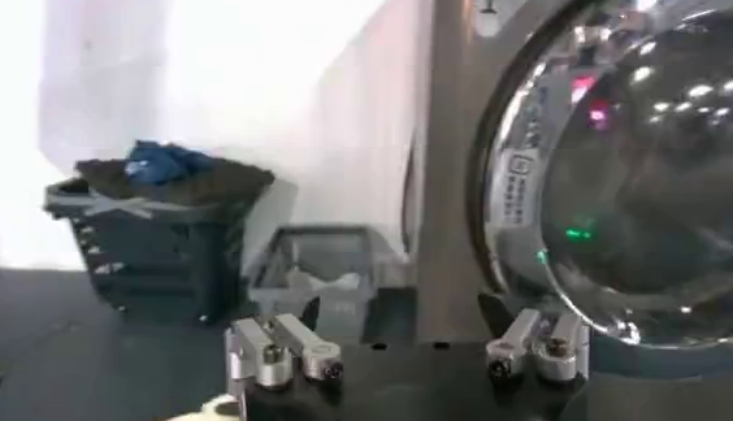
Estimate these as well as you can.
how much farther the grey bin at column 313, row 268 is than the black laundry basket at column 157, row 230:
0.306 m
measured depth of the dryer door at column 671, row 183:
0.610 m
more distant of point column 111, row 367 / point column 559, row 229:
point column 111, row 367
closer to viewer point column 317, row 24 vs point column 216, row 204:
point column 216, row 204
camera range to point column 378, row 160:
1.325 m
